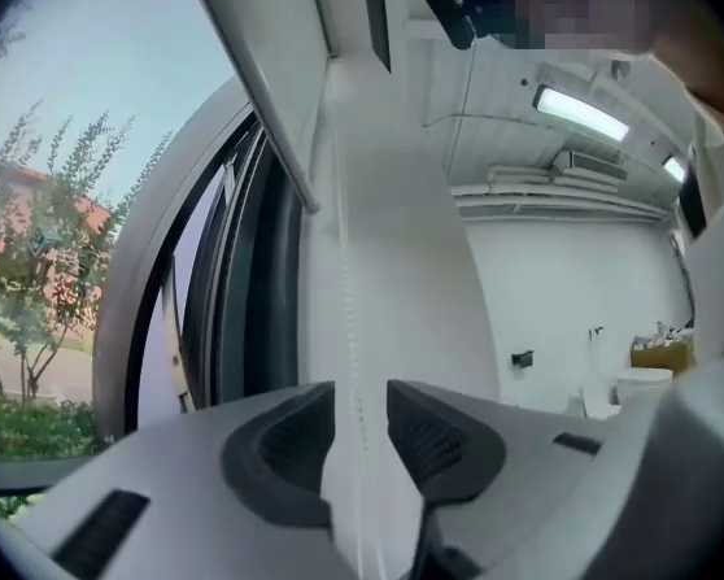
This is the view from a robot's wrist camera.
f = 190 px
Along the camera's viewing axis, the spot at pixel (209, 288) is 16.8 cm out.
The estimated depth of the spot at pixel (193, 252) from the camera is 24.7 cm.
Between the spot at pixel (421, 318) and the spot at pixel (283, 204), the one lying at greater depth is the spot at pixel (283, 204).
In camera coordinates, the spot at pixel (479, 135) has a depth of 125.5 cm.
